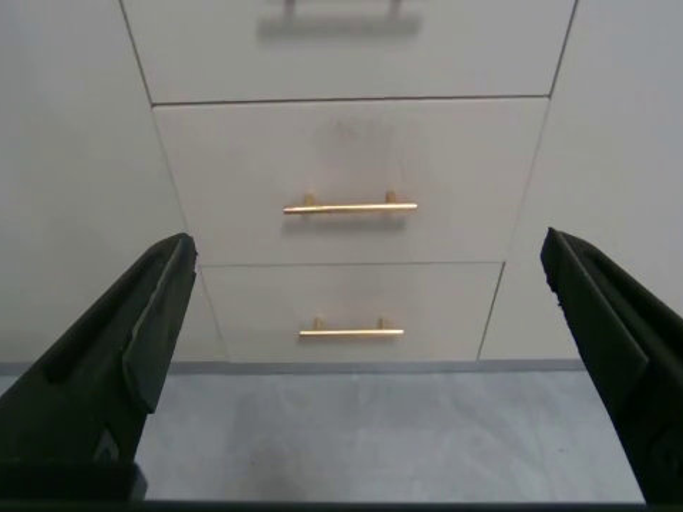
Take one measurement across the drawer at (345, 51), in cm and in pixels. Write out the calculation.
Real size ≈ 42.1 cm
Edges: (138, 51), (559, 51)
Size in pixels = 559 − 138 = 421 px
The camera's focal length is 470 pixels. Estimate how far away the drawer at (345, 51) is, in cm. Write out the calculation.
Distance from the camera = focal length × real size ÷ size in pixels = 470 × 42.1 ÷ 421 = 47.0 cm
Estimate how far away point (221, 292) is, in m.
0.710
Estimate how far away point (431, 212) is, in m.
0.608
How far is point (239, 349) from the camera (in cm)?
82.0
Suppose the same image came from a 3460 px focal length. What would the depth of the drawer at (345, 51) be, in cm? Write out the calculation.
Distance from the camera = focal length × real size ÷ size in pixels = 3460 × 42.1 ÷ 421 = 346.0 cm
